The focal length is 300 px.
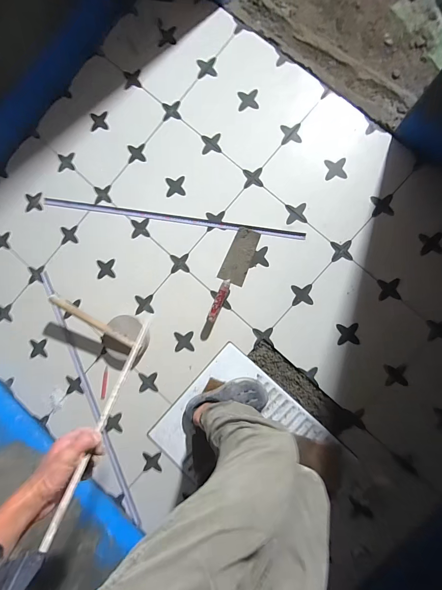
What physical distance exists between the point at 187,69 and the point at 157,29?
182mm

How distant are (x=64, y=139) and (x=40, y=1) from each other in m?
0.391

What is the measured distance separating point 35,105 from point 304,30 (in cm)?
99.9

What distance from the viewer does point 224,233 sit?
104.9cm

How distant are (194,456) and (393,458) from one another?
0.637 meters

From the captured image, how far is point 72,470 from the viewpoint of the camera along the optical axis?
43.2 cm

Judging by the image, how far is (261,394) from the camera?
989 millimetres

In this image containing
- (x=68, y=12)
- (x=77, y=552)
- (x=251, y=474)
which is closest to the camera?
(x=251, y=474)

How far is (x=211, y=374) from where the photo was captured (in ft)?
3.420

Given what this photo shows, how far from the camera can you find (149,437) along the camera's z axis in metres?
1.059

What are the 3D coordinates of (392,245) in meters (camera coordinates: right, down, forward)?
(0.557, -0.161, 0.974)

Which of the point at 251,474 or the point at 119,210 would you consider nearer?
the point at 251,474

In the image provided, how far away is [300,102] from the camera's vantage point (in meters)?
1.059

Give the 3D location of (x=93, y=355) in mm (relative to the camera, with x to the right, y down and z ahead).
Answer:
(-462, 218, 1085)

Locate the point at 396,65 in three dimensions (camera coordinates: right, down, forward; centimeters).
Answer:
(60.7, -79.1, 103.3)

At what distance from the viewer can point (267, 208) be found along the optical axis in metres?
1.021

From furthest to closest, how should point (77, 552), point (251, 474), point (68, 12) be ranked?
1. point (68, 12)
2. point (77, 552)
3. point (251, 474)

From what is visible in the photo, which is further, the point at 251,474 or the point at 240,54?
the point at 240,54

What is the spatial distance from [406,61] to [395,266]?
2.358ft

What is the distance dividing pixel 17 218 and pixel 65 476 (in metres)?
1.036

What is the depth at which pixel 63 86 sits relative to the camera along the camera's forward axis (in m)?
1.109

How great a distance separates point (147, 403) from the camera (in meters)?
1.065

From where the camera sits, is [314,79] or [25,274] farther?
[25,274]
